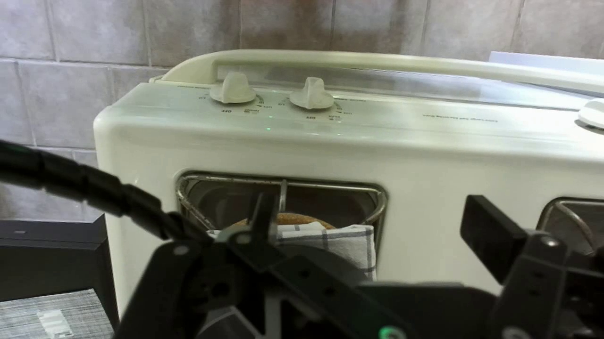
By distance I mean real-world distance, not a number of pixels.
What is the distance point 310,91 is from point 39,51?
1227mm

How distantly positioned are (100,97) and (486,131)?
4.099ft

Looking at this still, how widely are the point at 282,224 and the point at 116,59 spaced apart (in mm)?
1120

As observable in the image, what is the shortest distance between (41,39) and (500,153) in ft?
4.568

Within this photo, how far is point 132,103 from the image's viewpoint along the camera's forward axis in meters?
0.355

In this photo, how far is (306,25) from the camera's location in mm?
1109

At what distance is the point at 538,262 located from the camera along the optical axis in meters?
0.097

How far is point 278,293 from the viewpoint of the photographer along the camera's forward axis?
90mm

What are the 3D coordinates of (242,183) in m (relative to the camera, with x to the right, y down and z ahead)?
(-0.063, 0.013, 0.355)

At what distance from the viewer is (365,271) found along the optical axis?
0.317m

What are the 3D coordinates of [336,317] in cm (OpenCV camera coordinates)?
(0.7, 3.1, 7.3)

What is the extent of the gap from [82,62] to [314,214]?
117.5 centimetres

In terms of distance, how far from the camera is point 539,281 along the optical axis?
88 millimetres

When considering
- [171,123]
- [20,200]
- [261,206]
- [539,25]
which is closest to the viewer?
[261,206]

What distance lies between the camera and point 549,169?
0.344 metres

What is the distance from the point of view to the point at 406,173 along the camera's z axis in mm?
349

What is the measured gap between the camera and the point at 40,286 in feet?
1.936

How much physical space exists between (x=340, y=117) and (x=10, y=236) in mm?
608

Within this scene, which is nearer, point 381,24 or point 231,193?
point 231,193

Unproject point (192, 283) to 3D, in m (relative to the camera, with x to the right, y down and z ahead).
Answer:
(-0.032, 0.032, 0.099)

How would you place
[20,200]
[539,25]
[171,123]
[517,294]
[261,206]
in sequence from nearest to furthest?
1. [517,294]
2. [261,206]
3. [171,123]
4. [539,25]
5. [20,200]

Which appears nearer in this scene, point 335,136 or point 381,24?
point 335,136

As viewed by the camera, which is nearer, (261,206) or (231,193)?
(261,206)
